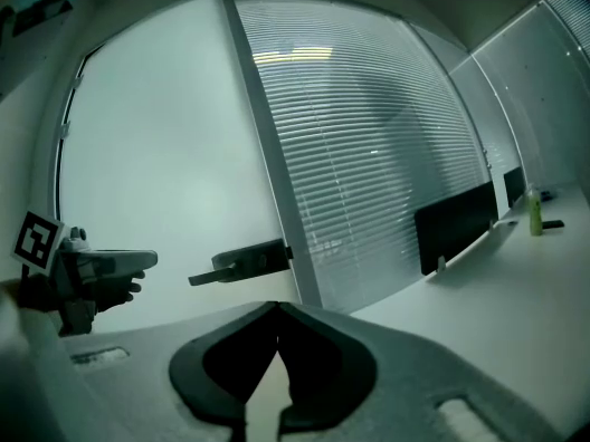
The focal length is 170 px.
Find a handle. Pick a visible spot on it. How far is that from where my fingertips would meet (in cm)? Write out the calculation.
Where the fingertips would meet: pixel (267, 292), depth ~ 10.7 cm
Handle: pixel (245, 259), depth ~ 35.5 cm
Forward = object depth - fingertip depth = 35.5 - 10.7 = 24.8 cm
Right of the fingertips ~ -6.4 cm
Down from the fingertips ~ 4.6 cm
Distance = sqrt(forward**2 + right**2 + down**2) = sqrt(24.8**2 + (-6.4)**2 + 4.6**2) = 26.0 cm
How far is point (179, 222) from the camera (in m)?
0.436
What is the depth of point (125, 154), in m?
0.423
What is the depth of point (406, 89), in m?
0.543
